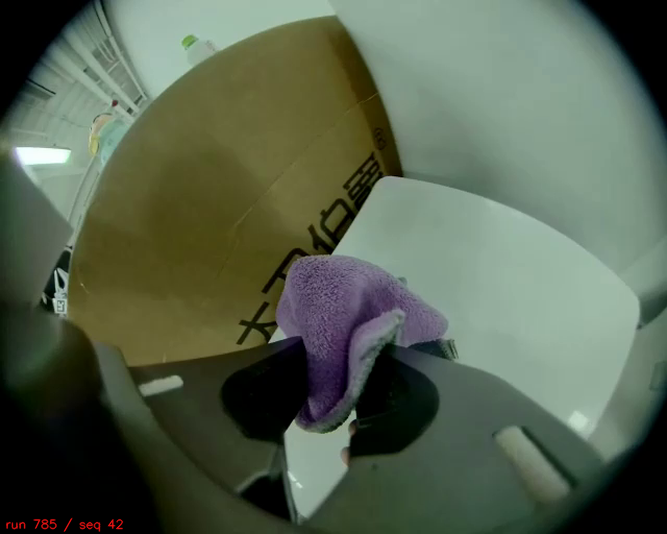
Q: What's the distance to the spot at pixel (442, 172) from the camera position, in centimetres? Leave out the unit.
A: 16.7
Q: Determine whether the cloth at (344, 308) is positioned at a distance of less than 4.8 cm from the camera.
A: no
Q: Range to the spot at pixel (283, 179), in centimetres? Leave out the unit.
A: 14.6
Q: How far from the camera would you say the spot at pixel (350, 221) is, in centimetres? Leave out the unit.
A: 23.4
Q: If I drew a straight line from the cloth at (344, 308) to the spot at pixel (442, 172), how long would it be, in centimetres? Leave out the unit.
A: 21.6
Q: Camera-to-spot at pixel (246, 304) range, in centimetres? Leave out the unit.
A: 17.6
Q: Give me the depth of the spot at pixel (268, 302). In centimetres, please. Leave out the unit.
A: 19.7
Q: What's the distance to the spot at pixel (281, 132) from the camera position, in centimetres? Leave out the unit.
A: 12.1
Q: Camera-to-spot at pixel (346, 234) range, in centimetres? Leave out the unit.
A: 20.3
